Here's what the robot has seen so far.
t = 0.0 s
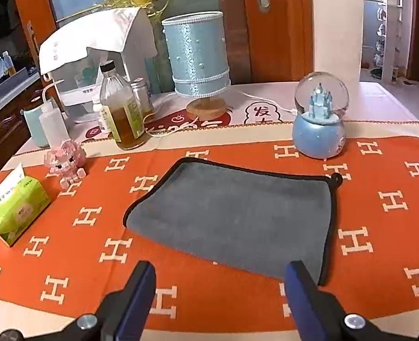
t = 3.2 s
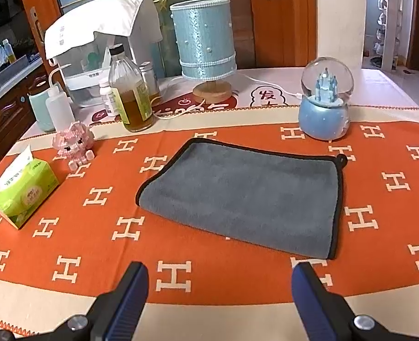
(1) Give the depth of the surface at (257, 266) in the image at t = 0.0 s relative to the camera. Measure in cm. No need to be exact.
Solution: 33 centimeters
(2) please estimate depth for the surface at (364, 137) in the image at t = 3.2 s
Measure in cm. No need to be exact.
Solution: 50 centimeters
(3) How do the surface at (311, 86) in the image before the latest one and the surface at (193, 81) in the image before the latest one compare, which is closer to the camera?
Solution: the surface at (311, 86) in the image before the latest one
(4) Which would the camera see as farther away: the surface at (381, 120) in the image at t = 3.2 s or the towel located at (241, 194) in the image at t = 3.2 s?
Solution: the surface at (381, 120) in the image at t = 3.2 s
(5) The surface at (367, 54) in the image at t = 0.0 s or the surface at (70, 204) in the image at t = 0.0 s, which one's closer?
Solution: the surface at (70, 204) in the image at t = 0.0 s
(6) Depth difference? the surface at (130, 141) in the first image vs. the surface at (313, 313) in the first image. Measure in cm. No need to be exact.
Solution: 52 centimeters
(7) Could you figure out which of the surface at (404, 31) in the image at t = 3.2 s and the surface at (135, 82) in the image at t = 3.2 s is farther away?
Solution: the surface at (404, 31) in the image at t = 3.2 s
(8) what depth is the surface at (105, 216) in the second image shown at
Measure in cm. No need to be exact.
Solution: 44 centimeters
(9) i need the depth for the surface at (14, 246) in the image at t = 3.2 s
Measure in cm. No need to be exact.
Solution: 42 centimeters
